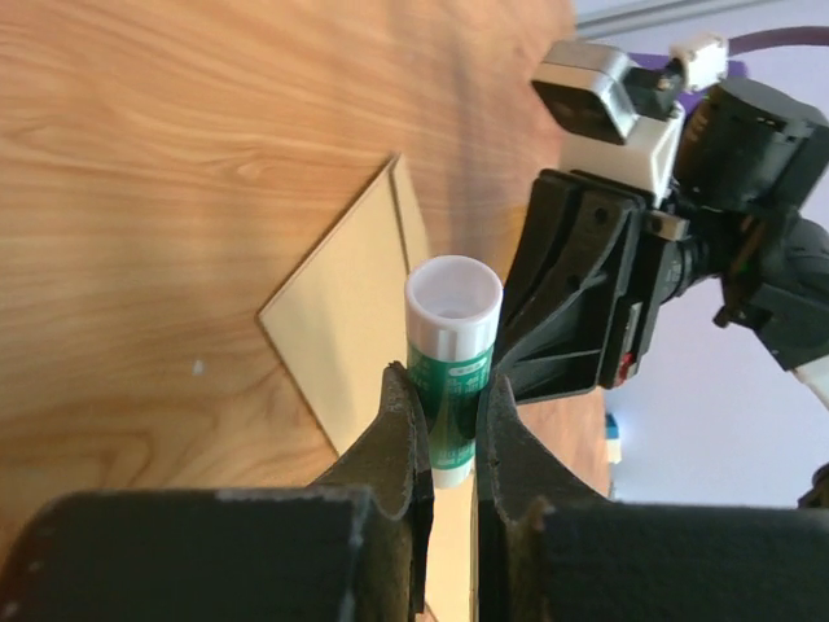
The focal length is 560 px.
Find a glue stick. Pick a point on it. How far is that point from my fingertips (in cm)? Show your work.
Where the fingertips would meet: at (455, 382), depth ≈ 14.9 cm
Glue stick: at (452, 288), depth ≈ 11.0 cm
Ahead = object depth − fingertip depth = 11.0 − 14.9 = -3.9 cm
Right of the fingertips ≈ 0.0 cm
Down from the fingertips ≈ -2.3 cm
Total distance = √(ahead² + right² + down²) = √((-3.9)² + 0.0² + (-2.3)²) = 4.5 cm
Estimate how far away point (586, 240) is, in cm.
25.3
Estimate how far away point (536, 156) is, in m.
0.467
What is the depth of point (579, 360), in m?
0.282
